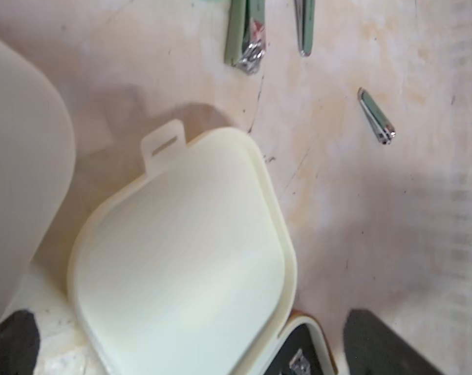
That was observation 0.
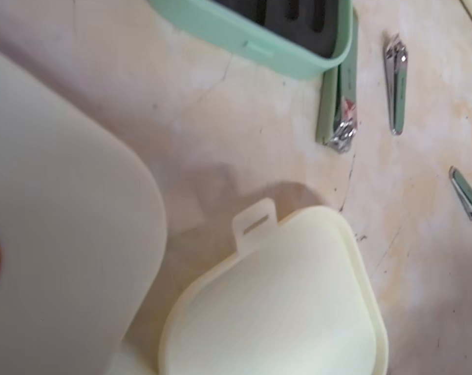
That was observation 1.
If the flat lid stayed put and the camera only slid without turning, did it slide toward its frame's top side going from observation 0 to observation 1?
yes
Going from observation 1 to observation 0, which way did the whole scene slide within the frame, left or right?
left
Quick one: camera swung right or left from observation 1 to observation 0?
right
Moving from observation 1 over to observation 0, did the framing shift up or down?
down
